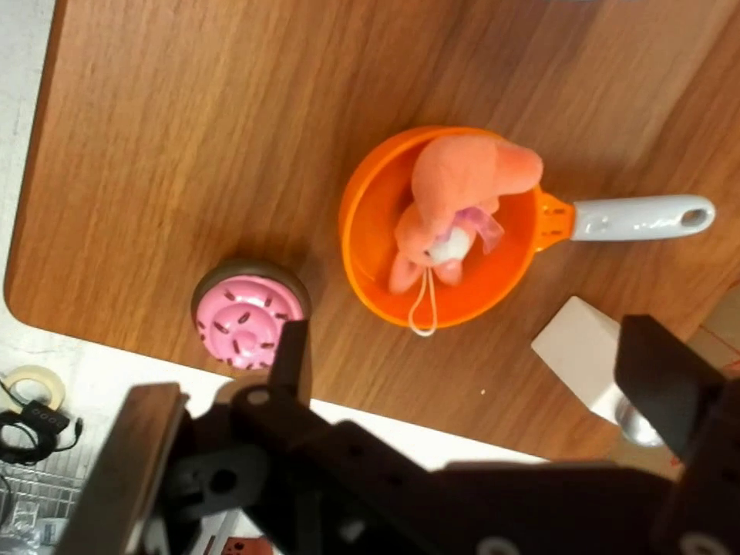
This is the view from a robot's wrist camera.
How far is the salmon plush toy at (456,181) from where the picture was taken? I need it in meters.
I'd estimate 0.203 m.
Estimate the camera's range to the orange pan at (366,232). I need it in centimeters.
Looks like 25.2 cm.
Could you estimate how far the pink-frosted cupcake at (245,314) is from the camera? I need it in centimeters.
I'd say 22.2 cm.
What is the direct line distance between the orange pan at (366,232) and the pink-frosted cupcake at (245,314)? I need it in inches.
Close to 2.6 in.
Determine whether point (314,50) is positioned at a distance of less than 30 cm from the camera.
yes
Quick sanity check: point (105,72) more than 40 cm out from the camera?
no
